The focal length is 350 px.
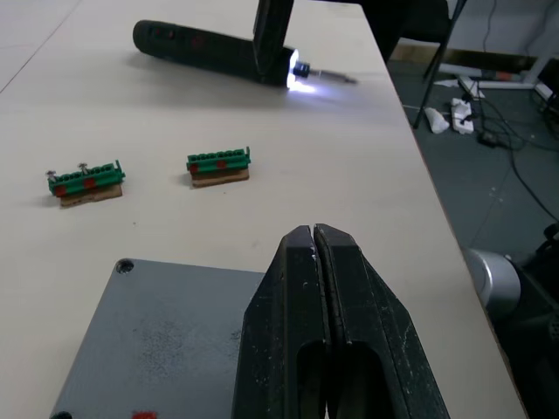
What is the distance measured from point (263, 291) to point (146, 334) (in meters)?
0.09

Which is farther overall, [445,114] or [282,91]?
[445,114]

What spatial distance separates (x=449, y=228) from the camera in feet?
0.81

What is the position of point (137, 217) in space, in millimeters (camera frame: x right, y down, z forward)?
(-96, 7, 234)

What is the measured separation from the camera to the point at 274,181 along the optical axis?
263 mm

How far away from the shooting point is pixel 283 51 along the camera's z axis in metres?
0.32

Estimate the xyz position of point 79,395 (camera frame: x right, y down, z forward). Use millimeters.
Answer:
(-69, 65, 117)

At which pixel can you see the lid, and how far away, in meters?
(167,335), 0.131 meters

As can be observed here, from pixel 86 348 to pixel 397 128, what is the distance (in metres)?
0.29

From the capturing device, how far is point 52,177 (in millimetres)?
227

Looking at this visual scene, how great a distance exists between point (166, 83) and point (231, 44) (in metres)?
0.07

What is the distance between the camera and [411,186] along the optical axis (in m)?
0.27

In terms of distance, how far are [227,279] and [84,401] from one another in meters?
0.07

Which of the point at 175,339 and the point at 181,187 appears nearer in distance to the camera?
the point at 175,339

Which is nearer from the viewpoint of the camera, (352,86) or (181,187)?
(181,187)

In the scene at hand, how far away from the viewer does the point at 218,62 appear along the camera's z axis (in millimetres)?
337

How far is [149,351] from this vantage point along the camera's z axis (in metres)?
0.13

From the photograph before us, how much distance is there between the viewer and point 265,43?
0.988 ft
